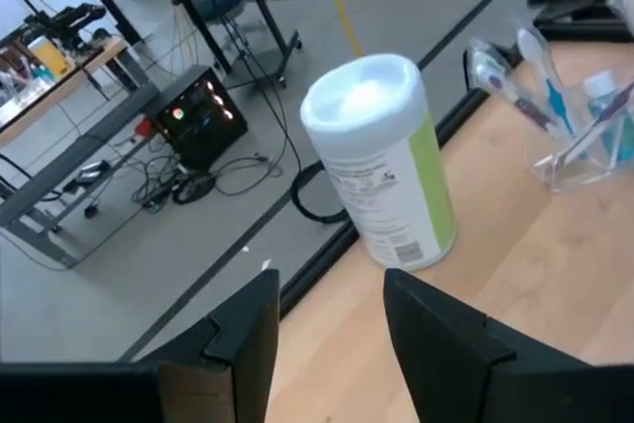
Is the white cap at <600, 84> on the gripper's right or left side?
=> Right.
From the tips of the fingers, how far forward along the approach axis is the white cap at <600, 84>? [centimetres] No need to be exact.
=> 29cm or so.
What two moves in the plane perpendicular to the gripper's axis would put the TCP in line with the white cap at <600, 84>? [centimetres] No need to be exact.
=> You'd move 28cm right and 5cm up.
